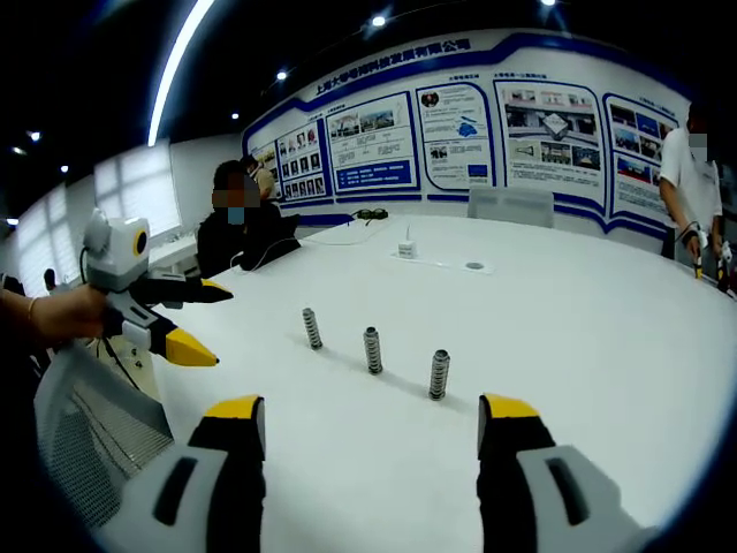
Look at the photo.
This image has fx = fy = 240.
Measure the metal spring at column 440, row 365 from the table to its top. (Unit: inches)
2.2 in
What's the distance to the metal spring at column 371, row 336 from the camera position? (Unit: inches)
9.6 in
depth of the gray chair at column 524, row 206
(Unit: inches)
36.3 in
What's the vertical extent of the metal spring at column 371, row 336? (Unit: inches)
2.1 in
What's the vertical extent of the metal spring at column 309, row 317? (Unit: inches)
2.2 in
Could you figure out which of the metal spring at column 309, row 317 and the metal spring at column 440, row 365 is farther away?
the metal spring at column 309, row 317
